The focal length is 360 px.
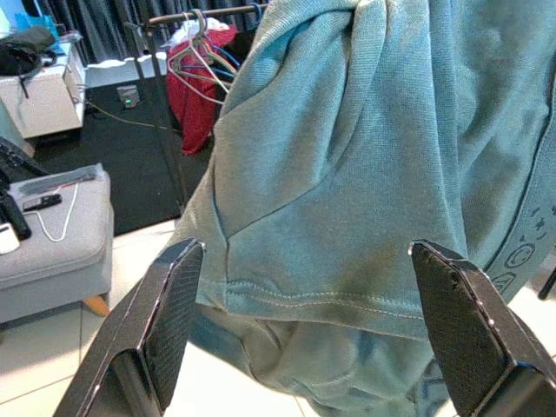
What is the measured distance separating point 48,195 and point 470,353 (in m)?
1.155

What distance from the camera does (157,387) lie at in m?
0.075

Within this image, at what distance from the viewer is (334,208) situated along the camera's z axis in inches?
5.23

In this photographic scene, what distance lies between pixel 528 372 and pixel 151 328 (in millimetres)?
72

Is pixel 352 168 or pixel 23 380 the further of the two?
pixel 23 380

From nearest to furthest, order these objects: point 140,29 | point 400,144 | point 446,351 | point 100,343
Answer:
point 100,343
point 446,351
point 400,144
point 140,29

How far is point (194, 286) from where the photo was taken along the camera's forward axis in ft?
0.331

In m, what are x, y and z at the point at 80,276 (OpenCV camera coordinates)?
(-0.534, 0.191, 0.935)

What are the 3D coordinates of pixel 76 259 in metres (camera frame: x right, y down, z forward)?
(-0.527, 0.140, 0.907)

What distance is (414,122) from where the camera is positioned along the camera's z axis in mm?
120

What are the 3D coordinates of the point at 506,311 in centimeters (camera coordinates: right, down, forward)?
(4.8, 2.2, 7.2)

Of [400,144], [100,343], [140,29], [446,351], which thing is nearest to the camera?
[100,343]

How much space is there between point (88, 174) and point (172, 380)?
108.7cm

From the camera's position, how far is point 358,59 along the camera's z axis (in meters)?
0.118

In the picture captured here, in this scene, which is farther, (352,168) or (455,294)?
(352,168)

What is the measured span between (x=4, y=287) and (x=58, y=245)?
163 millimetres

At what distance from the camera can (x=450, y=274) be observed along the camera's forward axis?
0.290ft

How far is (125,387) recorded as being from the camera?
0.067 m

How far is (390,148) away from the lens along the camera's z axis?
124mm

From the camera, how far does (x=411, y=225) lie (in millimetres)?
128

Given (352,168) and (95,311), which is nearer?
(352,168)
